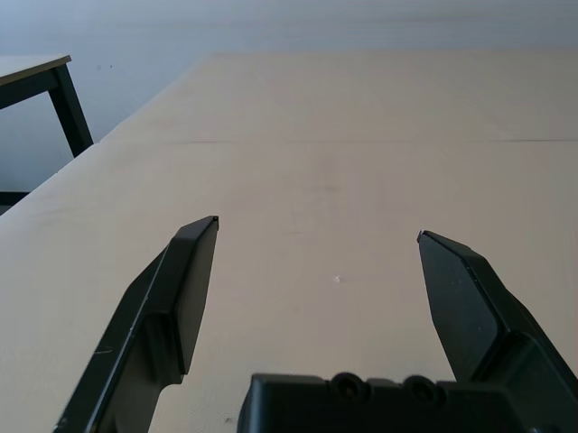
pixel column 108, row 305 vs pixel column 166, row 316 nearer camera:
pixel column 166, row 316
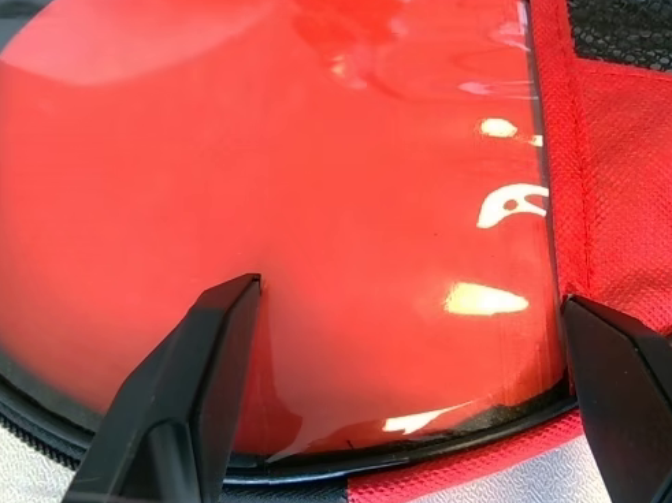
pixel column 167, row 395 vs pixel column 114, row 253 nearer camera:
pixel column 167, row 395
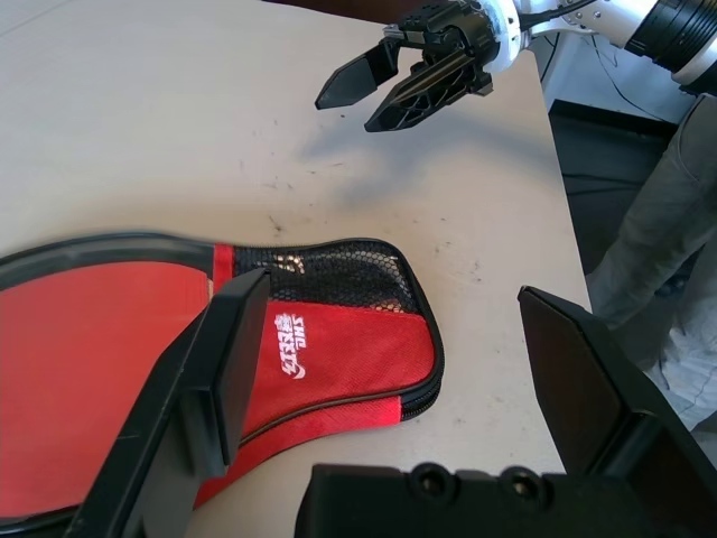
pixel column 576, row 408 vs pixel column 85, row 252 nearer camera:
pixel column 576, row 408
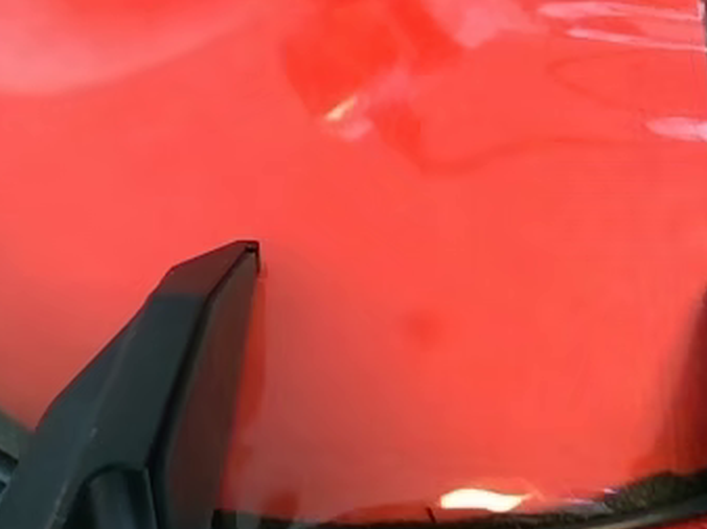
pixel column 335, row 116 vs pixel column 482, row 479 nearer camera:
pixel column 482, row 479
